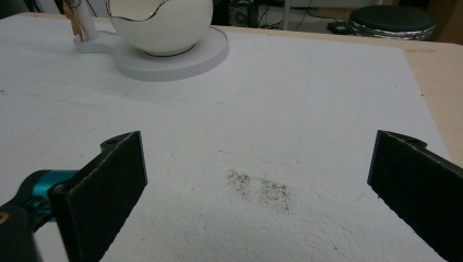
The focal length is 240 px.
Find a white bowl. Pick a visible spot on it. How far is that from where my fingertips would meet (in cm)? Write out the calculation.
Where the fingertips would meet: pixel (250, 144), depth ≈ 11.2 cm
White bowl: pixel (161, 25), depth ≈ 26.9 cm
Forward = object depth - fingertip depth = 26.9 - 11.2 = 15.7 cm
Right of the fingertips ≈ -8.9 cm
Down from the fingertips ≈ -12.6 cm
Total distance = √(forward² + right² + down²) = √(15.7² + (-8.9)² + (-12.6)²) = 22.0 cm
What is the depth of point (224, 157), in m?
0.205
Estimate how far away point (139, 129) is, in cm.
23.5
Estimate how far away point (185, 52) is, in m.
0.326
